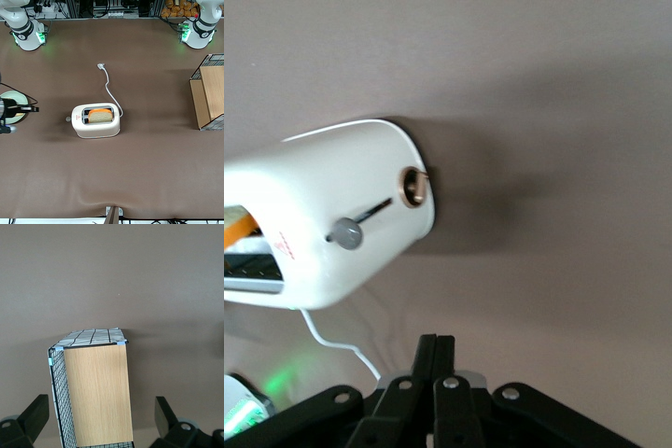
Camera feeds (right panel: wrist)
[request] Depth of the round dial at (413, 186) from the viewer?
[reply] The depth is 13.3 in.
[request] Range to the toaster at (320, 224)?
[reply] The toaster at (320, 224) sits about 10.1 in away.
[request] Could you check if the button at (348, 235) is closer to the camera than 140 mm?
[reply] No.
